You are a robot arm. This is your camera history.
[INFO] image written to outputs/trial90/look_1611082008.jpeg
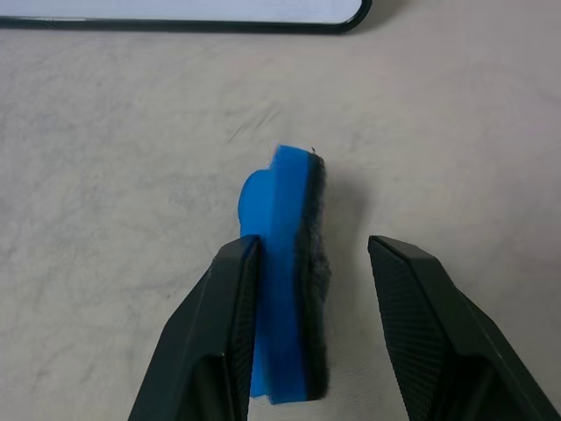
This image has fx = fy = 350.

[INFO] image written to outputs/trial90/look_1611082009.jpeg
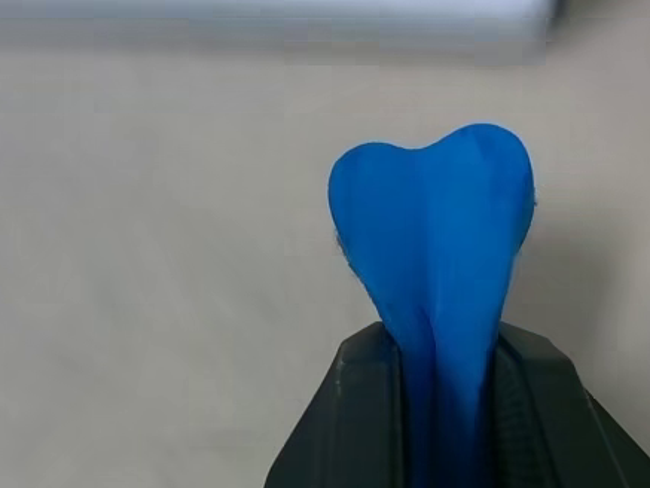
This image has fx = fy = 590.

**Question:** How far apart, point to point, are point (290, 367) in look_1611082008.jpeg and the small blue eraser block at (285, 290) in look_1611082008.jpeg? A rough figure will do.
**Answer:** 19 millimetres

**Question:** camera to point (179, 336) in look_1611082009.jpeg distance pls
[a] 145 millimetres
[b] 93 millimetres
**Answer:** a

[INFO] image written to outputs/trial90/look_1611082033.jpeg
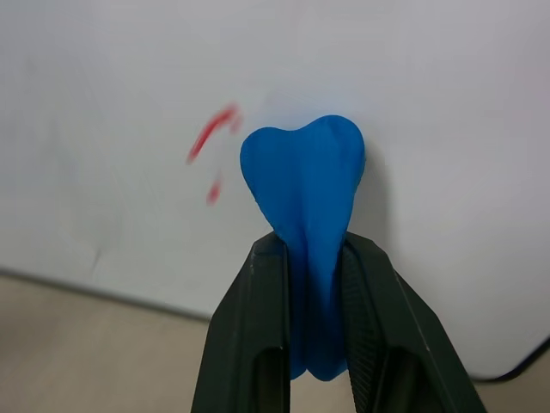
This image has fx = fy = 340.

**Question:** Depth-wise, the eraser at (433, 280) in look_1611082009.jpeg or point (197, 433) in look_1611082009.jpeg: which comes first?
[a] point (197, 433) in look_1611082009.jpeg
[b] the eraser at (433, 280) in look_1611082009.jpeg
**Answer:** b

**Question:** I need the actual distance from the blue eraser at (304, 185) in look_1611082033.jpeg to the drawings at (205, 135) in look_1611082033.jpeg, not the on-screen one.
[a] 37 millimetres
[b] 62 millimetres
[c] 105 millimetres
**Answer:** a

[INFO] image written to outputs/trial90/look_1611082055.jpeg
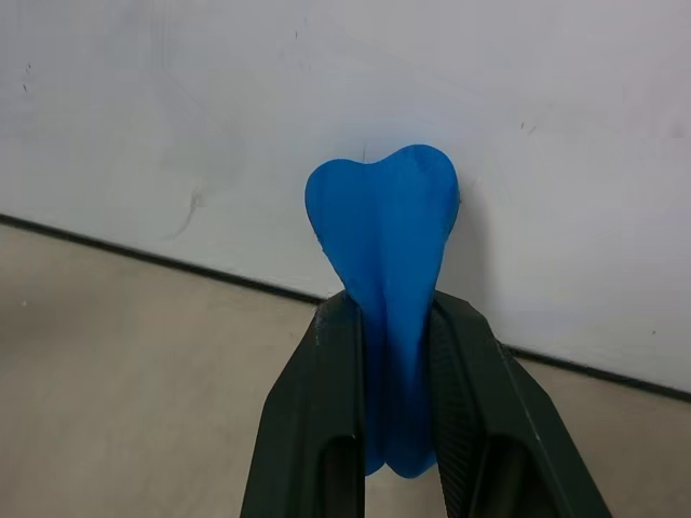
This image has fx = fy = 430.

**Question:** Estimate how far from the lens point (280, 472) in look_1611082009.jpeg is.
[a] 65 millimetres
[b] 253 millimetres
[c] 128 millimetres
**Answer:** a

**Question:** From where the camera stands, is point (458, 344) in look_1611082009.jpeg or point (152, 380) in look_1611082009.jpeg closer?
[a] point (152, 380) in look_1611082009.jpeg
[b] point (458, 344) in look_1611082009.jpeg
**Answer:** b

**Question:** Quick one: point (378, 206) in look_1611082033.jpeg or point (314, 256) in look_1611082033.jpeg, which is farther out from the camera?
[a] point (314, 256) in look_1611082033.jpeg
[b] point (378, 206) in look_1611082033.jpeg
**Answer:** b

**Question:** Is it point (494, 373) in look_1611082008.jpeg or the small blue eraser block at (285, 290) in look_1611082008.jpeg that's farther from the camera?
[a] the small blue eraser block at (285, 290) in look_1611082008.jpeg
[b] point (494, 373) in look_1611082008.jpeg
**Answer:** a

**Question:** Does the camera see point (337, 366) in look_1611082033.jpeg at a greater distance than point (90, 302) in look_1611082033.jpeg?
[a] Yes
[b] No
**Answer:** b

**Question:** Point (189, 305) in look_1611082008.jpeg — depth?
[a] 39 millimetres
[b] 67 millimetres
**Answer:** b

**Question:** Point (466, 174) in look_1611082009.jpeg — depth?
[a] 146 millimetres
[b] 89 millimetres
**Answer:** b

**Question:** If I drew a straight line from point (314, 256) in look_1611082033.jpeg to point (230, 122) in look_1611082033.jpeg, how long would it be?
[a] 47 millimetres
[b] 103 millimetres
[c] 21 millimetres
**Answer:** a

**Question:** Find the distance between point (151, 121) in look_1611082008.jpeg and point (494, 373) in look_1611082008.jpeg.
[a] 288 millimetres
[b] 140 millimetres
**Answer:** b

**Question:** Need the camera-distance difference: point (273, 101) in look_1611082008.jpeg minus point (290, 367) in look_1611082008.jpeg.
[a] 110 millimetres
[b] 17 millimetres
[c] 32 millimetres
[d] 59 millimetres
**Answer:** d

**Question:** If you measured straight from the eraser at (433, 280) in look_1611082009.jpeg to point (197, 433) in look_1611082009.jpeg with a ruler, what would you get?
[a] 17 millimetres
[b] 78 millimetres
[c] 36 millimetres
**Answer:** b

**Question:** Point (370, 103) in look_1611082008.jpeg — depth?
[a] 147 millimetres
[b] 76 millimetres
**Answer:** a

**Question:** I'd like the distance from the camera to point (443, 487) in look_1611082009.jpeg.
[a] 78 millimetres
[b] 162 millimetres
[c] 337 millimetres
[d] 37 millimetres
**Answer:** a

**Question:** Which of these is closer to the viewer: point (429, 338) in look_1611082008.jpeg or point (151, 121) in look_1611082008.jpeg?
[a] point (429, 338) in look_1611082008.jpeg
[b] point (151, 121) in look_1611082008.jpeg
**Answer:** a

